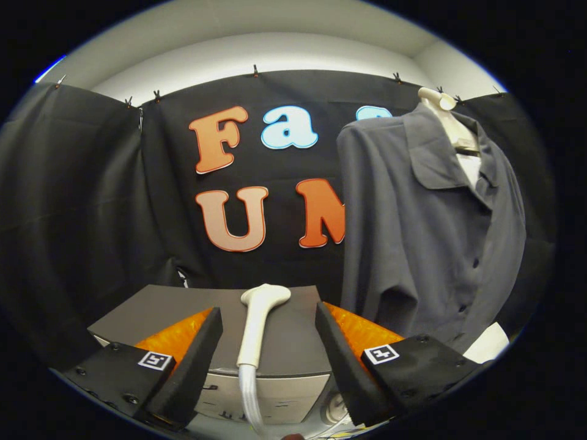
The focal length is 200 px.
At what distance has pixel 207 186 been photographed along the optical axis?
84.1 centimetres

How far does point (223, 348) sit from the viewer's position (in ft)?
0.871

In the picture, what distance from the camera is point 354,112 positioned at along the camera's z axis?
783mm

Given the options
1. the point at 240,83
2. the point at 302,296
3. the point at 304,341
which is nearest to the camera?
the point at 304,341

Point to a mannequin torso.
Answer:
(442, 101)

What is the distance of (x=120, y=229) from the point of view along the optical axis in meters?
0.602

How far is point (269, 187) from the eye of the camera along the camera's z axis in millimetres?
850

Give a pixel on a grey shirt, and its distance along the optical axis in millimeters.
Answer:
[420,226], 210 millimeters

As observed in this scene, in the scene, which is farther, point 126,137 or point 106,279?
point 126,137

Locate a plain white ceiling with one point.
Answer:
[262,16]

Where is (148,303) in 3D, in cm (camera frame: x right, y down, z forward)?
(-38.3, 26.2, 37.5)

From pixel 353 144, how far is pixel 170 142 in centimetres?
91.1

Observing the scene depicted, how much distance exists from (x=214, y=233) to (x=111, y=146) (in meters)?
0.727

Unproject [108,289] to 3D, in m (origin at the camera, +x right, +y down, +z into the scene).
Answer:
(-0.750, 0.337, 0.480)

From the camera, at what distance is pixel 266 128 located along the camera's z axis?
2.611ft

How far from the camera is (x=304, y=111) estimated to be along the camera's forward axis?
2.575 ft

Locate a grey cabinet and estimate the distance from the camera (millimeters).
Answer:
(237, 311), 393 millimeters

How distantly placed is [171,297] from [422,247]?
0.588 m

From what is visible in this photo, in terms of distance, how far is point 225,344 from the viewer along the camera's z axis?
277 mm

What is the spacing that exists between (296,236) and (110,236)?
0.838 m

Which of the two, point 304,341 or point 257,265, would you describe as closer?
point 304,341
